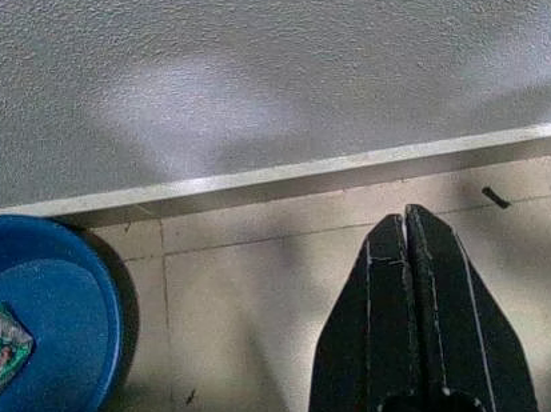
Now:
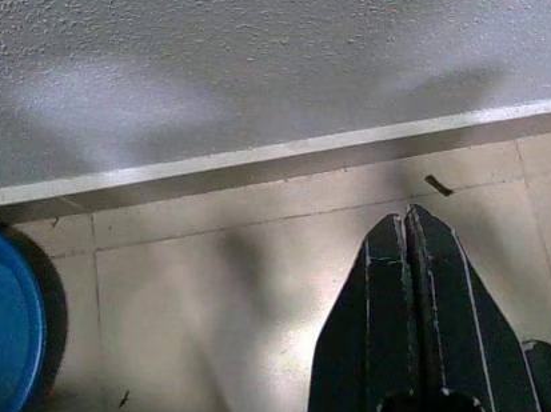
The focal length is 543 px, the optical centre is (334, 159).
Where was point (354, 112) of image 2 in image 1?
[415, 127]
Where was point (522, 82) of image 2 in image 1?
out of view
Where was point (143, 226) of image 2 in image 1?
[208, 232]
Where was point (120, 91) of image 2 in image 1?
[200, 110]
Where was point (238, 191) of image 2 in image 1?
[298, 200]
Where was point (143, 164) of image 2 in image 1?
[212, 175]
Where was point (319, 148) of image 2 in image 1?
[380, 161]
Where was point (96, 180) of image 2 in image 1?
[168, 189]
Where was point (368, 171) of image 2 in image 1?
[427, 182]
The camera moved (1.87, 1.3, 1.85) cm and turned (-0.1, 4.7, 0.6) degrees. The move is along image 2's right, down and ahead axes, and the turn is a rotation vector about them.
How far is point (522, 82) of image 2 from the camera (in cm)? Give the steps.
Same point in image 1: out of view, so can't triangulate
Estimated depth: about 58.2 cm
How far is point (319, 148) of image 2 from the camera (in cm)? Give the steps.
Same point in image 1: (380, 161)
Lens distortion: small
Without the rotation = (380, 161) rotated by (0.1, -4.7, -0.6) degrees = (335, 160)
Shift in x = 335 - 319 = 16 px
Pixels from centre = 335 - 334 = 1 px
Depth = (focal length * move right - pixels from centre * move ahead) / shift = (543 * 1.87 - 1 * 1.85) / 16 = (1015.41 - 1.85) / 16 = 1013.56 / 16 = 63.3 cm
